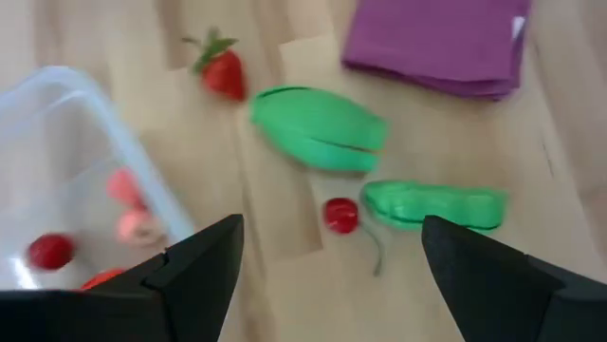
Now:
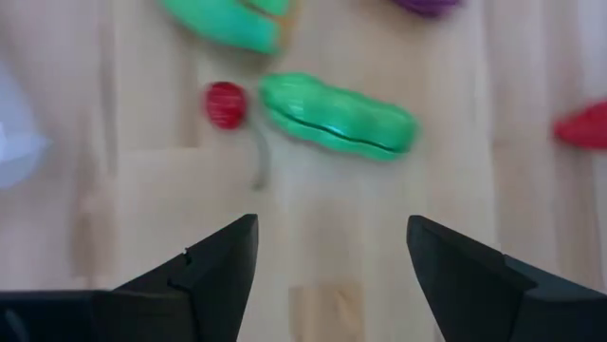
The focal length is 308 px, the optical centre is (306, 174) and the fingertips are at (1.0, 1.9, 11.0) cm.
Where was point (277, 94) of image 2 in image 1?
[382, 202]
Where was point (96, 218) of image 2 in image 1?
[259, 317]
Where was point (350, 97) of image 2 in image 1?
[442, 192]
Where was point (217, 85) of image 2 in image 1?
[332, 201]
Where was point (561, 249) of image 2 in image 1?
out of view
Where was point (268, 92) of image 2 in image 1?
[374, 200]
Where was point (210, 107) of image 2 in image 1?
[329, 220]
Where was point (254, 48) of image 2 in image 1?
[357, 170]
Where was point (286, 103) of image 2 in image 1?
[392, 208]
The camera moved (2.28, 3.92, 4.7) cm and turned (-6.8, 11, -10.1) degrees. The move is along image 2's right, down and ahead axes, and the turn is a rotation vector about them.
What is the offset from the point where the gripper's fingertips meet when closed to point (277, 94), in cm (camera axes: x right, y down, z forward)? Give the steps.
In image 1: (382, 202)
Lens distortion: small
Without the rotation = (382, 202) rotated by (6.8, -11, 10.1) degrees = (319, 173)
Parallax in y = 173 - 94 = 79 px
Pixels from centre = 173 - 174 = -1 px
Depth = (focal length × move down - pixels from centre × move ahead) / parallax = (308 × 3.92 - (-1) × 4.7) / 79 = (1207.36 - (-4.7)) / 79 = 1212.06 / 79 = 15.3 cm
Right of the camera = (x - centre x) × depth / focal length = (277 - 306) × 15.3 / 308 = -1.4 cm
Down from the camera = (y - centre y) × depth / focal length = (94 - 174) × 15.3 / 308 = -4.0 cm
From the fingertips = (right, down, depth) - fingertips = (-1.4, -4.0, 15.3) - (1.0, 1.9, 11.0) = (-2.4, -5.9, 4.3) cm
Between the fingers? no
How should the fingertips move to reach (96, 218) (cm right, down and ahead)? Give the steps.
In image 1: (259, 317)
Lens distortion: small
Without the rotation = (259, 317) rotated by (6.8, -11, 10.1) degrees = (178, 266)
Parallax in x = 178 - 96 = 82 px
Pixels from centre = 178 - 306 = -128 px
Depth = (focal length × move right - pixels from centre × move ahead) / parallax = (308 × 2.28 - (-128) × 4.7) / 82 = (702.24 - (-601.6)) / 82 = 1303.84 / 82 = 15.9 cm
Right of the camera ≈ -11.0 cm
Down from the camera ≈ 2.3 cm
From the fingertips = (right, down, depth) - fingertips = (-11.0, 2.3, 15.9) - (1.0, 1.9, 11.0) = (-12.0, 0.4, 4.9) cm
Between the fingers? no
